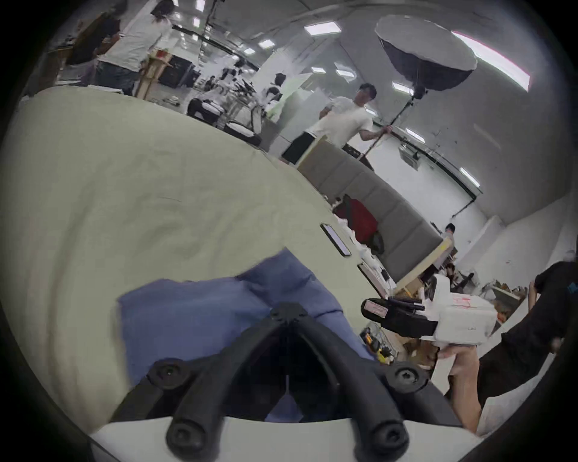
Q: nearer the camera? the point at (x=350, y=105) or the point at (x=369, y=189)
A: point at (x=369, y=189)
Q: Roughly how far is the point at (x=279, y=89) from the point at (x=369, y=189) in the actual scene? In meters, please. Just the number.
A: 2.49
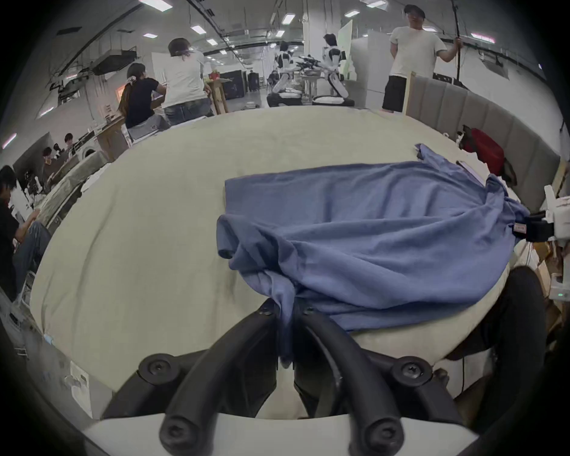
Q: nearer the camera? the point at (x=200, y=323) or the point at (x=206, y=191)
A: point at (x=200, y=323)
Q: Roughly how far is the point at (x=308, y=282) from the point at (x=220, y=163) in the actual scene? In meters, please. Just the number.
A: 0.32
